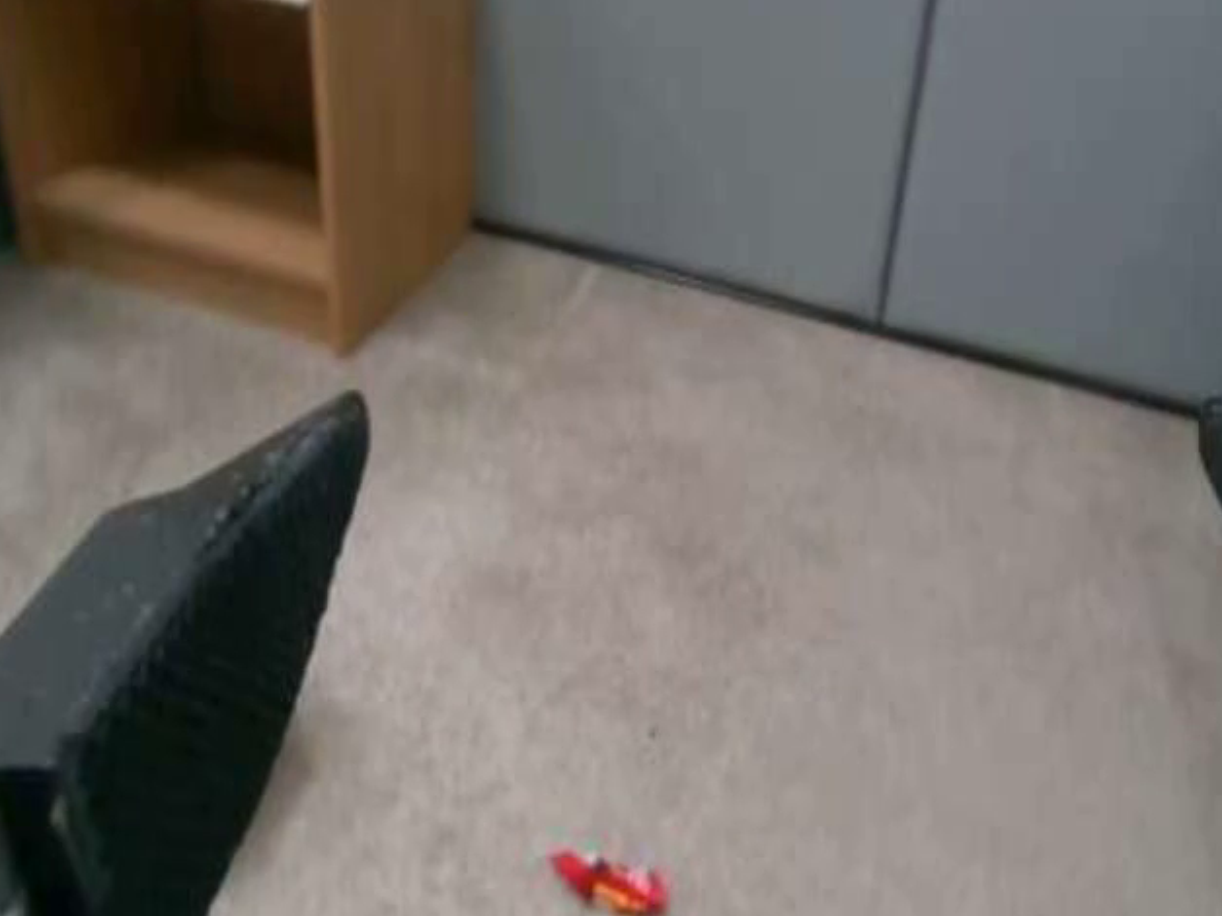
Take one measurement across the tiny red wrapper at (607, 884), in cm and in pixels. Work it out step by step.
Physical size: about 7.5 cm
Edge pixels: (554, 870), (669, 901)
Apparent size = sqrt((669 - 554)^2 + (901 - 870)^2) = 119 px
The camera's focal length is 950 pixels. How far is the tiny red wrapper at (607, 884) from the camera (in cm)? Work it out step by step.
Depth = focal length * physical size / apparent size = 950 * 7.5 / 119 = 59.9 cm
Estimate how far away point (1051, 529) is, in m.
0.968
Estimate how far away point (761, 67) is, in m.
1.146
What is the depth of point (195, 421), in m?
0.911
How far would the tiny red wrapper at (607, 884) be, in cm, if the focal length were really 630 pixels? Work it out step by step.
Depth = focal length * physical size / apparent size = 630 * 7.5 / 119 = 39.7 cm
